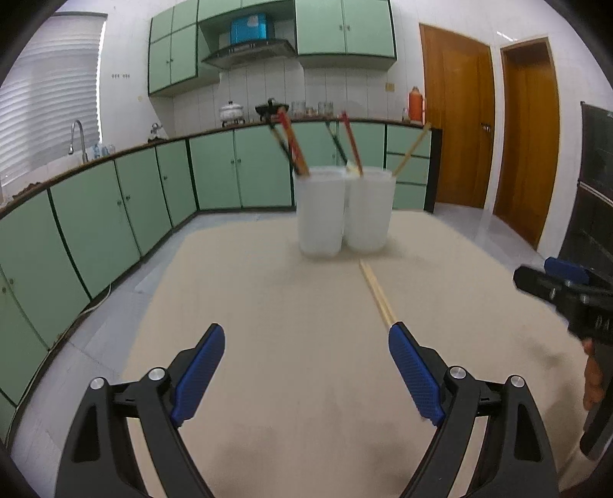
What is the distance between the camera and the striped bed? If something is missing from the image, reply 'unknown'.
unknown

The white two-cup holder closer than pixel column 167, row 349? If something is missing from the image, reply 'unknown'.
No.

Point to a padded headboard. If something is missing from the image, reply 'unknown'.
unknown

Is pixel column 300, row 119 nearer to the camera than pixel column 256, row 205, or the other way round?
Pixel column 300, row 119.

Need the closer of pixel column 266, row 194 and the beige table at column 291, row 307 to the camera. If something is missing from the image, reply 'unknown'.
The beige table at column 291, row 307.

